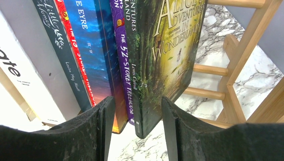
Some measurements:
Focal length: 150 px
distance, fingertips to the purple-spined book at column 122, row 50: 5.3 centimeters
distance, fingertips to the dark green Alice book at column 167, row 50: 5.8 centimeters
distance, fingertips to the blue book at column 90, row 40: 7.2 centimeters
